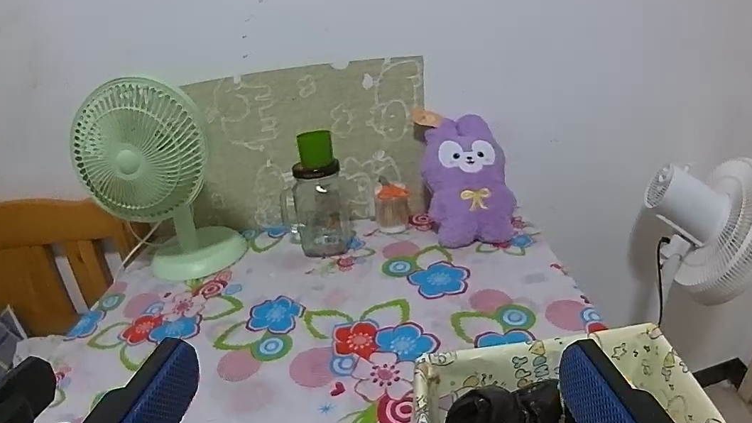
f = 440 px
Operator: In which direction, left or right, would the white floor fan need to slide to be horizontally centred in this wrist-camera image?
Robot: left
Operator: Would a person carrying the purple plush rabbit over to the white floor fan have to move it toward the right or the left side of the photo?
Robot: right
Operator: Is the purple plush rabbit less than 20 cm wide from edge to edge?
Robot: Yes
